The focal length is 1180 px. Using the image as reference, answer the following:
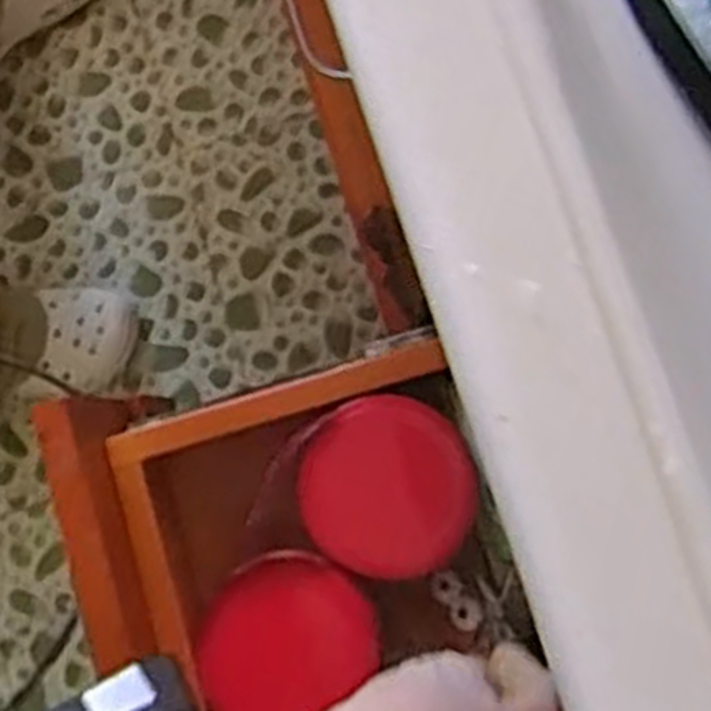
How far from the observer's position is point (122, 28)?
1213 mm

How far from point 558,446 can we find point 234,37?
97.6 centimetres

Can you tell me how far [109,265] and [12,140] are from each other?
6.82 inches

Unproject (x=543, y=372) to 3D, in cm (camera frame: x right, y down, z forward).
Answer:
(4.9, 0.4, 32.1)

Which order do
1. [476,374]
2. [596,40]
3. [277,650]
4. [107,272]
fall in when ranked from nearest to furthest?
[476,374] → [596,40] → [277,650] → [107,272]

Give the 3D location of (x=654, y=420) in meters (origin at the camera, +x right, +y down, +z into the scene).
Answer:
(0.080, 0.016, 0.334)

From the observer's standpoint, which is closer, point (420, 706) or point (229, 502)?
point (420, 706)

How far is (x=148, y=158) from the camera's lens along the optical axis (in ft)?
3.942

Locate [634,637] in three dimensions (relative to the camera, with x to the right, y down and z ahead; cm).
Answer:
(7.2, 7.2, 33.1)

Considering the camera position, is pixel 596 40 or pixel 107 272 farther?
pixel 107 272

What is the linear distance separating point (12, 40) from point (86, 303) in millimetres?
284

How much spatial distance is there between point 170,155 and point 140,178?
3.9cm

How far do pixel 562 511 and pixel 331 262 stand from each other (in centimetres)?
88.5

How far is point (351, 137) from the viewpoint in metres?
0.832

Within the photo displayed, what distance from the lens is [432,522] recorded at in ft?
1.865

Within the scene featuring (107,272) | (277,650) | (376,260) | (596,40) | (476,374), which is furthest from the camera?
(107,272)

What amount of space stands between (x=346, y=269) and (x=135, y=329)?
0.724ft

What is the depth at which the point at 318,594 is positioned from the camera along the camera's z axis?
568mm

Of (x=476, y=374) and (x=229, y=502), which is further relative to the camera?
(x=229, y=502)

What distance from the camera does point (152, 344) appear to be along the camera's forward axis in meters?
1.180

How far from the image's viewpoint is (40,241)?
119.3cm

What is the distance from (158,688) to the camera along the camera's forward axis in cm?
40.7

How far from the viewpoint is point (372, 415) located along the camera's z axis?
567mm
